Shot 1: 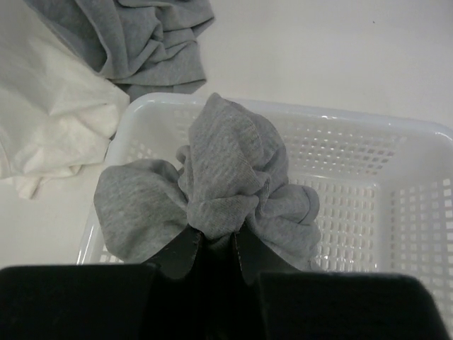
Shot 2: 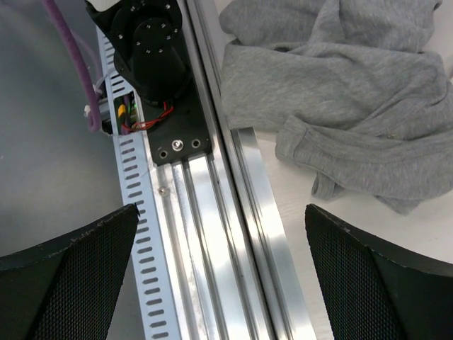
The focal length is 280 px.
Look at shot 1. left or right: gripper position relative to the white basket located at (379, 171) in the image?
left
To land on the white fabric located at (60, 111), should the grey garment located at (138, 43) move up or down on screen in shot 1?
down
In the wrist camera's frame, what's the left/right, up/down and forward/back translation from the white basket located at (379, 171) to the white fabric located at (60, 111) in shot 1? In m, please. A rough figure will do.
0.40 meters to the left / 0.08 meters up / 0.01 meters forward
